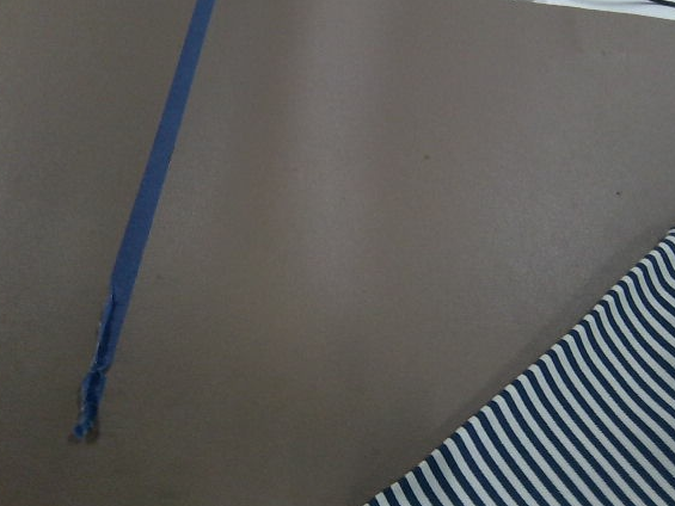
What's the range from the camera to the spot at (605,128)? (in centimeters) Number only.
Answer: 27.4
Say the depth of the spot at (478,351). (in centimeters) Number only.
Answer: 21.7
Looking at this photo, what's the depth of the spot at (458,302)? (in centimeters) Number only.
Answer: 22.6
